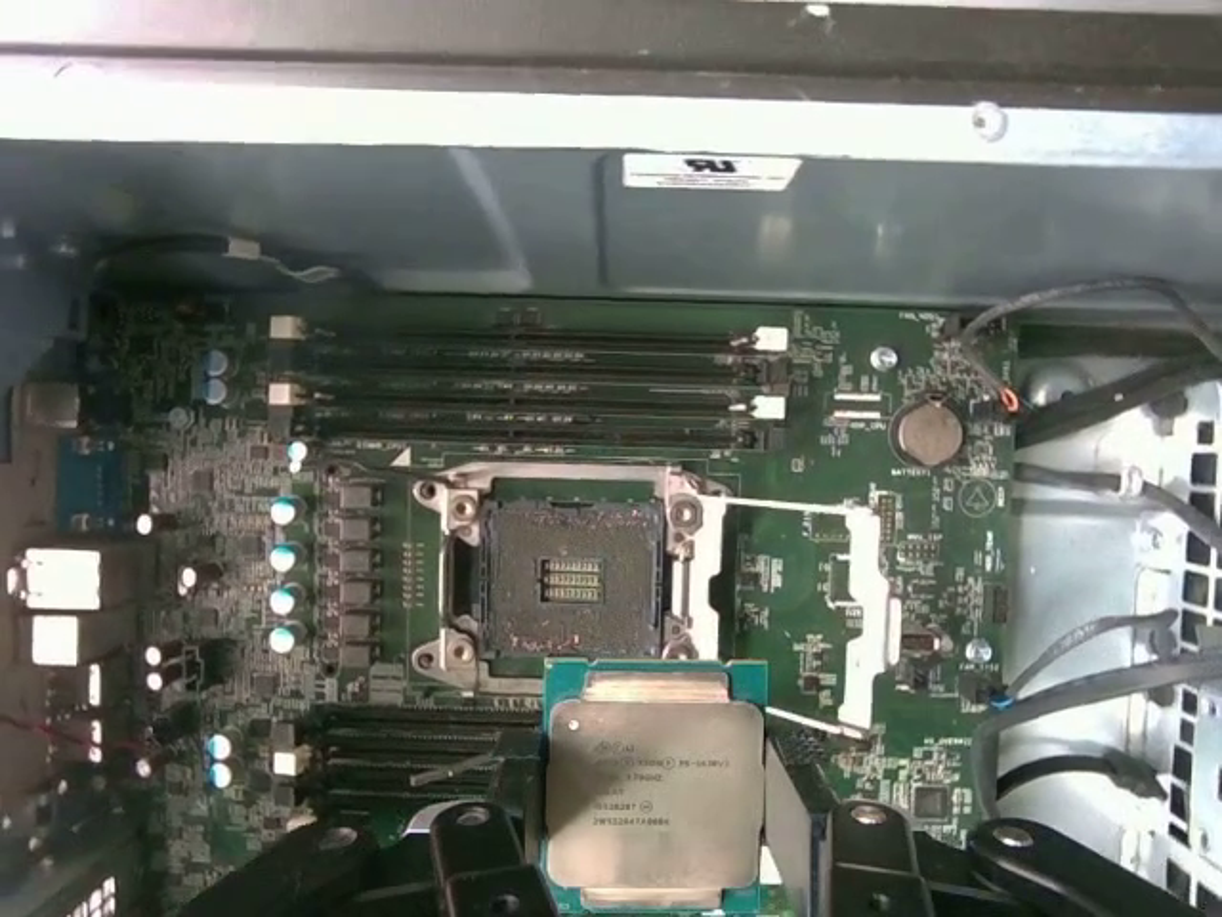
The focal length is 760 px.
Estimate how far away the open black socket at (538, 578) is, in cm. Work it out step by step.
Physical size ≈ 6.7 cm
Opposite edges: (455, 578), (661, 578)
Apparent size = 661 - 455 = 206 px
Depth = focal length × physical size / apparent size = 760 × 6.7 / 206 = 24.7 cm
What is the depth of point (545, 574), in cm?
24.6
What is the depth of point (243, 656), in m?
0.250
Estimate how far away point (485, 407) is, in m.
0.246
